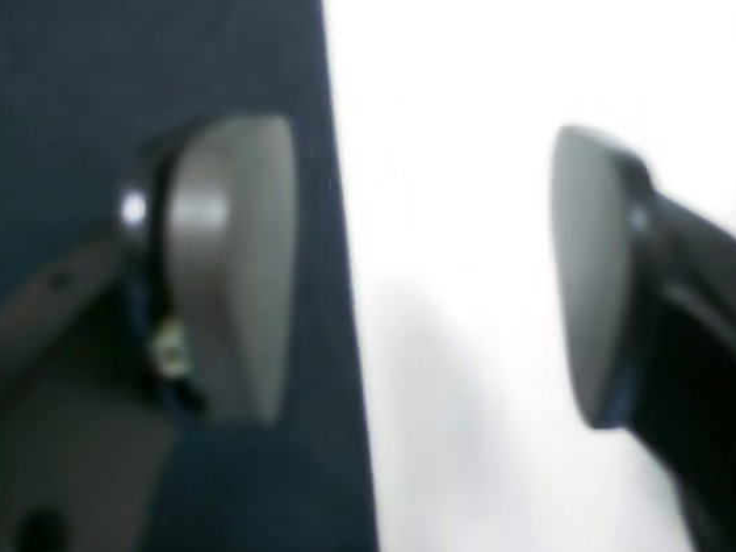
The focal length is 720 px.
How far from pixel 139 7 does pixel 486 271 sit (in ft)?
0.334

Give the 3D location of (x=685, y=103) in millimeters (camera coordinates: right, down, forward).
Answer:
(83, -45, 181)

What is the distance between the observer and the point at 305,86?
168 millimetres

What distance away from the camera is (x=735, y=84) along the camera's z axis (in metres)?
0.182

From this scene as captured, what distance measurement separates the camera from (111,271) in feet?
0.282

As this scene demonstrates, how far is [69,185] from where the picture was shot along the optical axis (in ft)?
0.538

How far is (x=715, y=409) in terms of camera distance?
7.3 cm

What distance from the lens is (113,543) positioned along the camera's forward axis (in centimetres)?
8.6

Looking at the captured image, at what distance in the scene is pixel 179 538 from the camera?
177mm

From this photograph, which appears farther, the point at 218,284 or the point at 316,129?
the point at 316,129

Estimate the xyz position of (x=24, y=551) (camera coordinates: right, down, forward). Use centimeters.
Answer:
(-3.1, 2.5, 7.0)

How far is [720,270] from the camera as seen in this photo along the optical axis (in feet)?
0.251

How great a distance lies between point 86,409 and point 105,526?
0.59 inches

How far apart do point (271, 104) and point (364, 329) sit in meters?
0.058

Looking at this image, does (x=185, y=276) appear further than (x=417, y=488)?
No

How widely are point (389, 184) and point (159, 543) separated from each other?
0.100 metres

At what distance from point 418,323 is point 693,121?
9.0 centimetres

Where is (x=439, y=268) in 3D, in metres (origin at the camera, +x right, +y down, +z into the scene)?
(0.018, -0.002, 0.178)

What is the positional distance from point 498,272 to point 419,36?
0.062 metres

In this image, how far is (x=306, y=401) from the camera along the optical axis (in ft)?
0.582

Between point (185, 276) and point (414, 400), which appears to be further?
point (414, 400)
